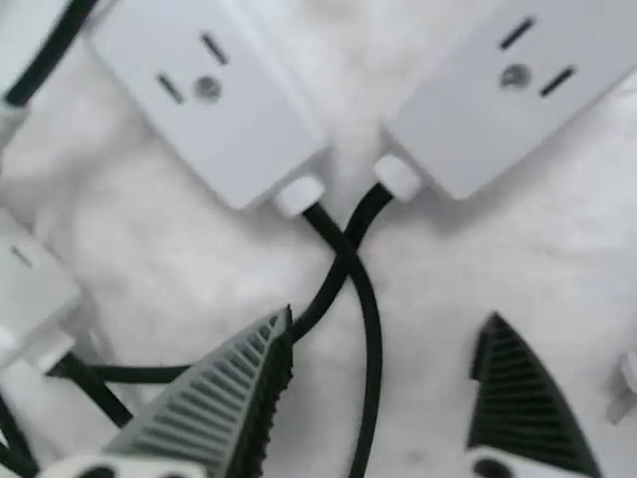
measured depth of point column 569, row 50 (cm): 8
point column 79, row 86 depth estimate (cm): 12
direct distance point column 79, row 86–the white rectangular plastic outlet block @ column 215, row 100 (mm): 45
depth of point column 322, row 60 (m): 0.11
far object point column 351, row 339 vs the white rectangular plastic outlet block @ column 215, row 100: point column 351, row 339
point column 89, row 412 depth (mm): 149
